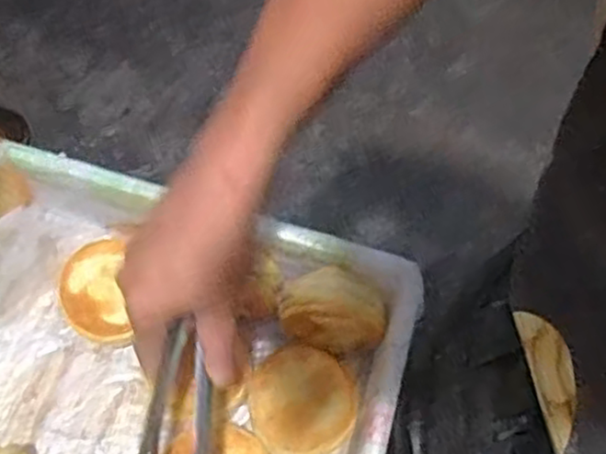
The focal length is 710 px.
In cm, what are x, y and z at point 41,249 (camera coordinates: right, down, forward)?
(-25.9, 2.3, 68.7)

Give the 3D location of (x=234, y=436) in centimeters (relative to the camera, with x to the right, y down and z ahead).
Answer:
(-6.2, 18.6, 62.1)

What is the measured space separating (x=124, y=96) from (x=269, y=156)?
141.6cm

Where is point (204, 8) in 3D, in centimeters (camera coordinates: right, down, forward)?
(-28.7, -62.4, 203.2)

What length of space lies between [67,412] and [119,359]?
67 millimetres

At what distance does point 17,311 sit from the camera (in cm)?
67.7

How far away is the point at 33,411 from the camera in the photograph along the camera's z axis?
65.5 cm

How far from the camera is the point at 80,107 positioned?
174.5 centimetres

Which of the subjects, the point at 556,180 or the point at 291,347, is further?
the point at 291,347

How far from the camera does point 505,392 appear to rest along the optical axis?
1.432 feet

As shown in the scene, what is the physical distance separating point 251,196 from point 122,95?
142.5 cm

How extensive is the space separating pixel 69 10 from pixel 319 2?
1.62 metres

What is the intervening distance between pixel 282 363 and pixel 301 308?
6.2 centimetres

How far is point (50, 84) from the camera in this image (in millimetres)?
1754

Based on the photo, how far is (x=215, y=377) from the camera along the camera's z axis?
1.609 ft

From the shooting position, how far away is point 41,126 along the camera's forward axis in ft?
5.53

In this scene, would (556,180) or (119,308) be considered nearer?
(556,180)

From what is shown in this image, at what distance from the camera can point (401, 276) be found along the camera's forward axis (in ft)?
2.00

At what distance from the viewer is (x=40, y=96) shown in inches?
68.66

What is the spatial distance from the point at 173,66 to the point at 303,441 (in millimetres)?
1357
